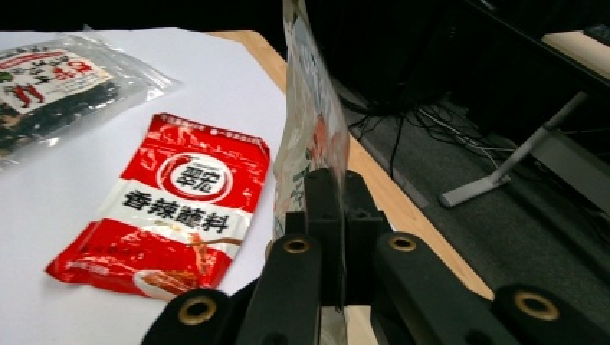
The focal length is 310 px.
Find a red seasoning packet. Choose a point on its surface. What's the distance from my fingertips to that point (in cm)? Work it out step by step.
Where the fingertips would meet: at (329, 190), depth: about 11.2 cm
Red seasoning packet: at (156, 250), depth: about 29.1 cm
Ahead = object depth - fingertip depth = 29.1 - 11.2 = 17.9 cm
Right of the fingertips: about -14.7 cm
Down from the fingertips: about 6.7 cm
Straight-line distance = sqrt(ahead^2 + right^2 + down^2) = sqrt(17.9^2 + (-14.7)^2 + 6.7^2) = 24.1 cm
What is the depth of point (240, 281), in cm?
30.9
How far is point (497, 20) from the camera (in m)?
0.943
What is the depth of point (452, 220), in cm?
137.3
